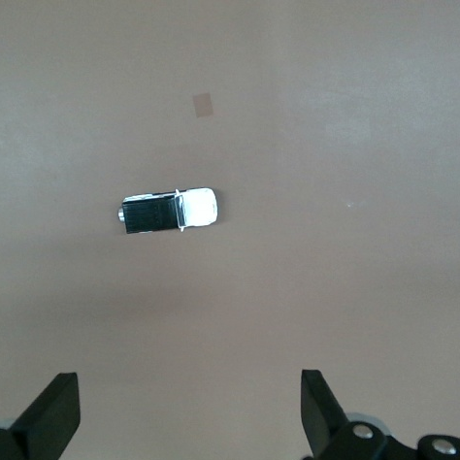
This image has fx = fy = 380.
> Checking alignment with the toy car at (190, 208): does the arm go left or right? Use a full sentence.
The side of the gripper that the toy car at (190, 208) is on is the left.
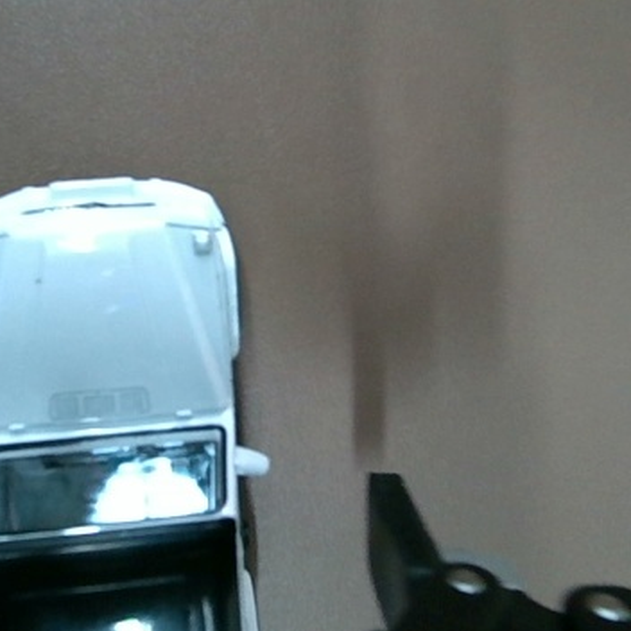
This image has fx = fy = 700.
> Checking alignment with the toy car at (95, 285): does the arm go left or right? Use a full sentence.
The side of the gripper that the toy car at (95, 285) is on is the left.
